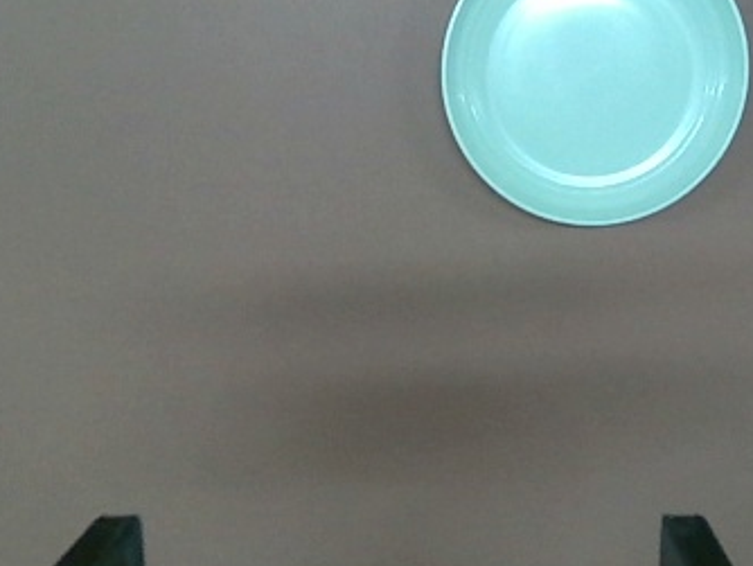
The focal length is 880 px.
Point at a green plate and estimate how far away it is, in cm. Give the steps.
Position in the image: (596, 48)
Edge pixels: (443, 69), (747, 69)
Size in the image = 747 - 443 = 304 px
True size ≈ 19.5 cm
Depth = focal length × true size / size in the image = 880 × 19.5 / 304 = 56.4 cm
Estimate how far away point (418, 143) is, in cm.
59.1
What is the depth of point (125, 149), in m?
0.593
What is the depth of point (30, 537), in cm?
63.7
